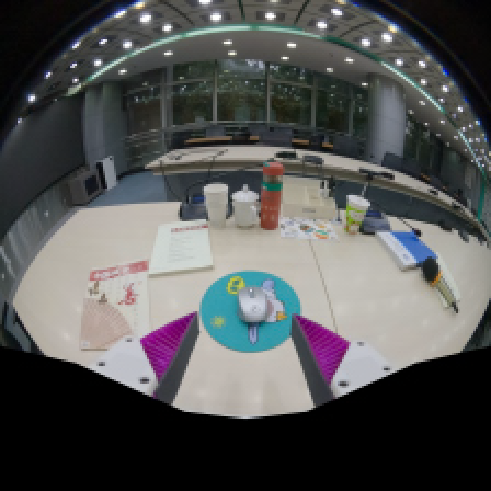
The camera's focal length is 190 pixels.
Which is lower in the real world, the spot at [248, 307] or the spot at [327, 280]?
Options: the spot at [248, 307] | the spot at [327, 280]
the spot at [327, 280]
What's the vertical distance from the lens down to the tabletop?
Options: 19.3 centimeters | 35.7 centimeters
35.7 centimeters
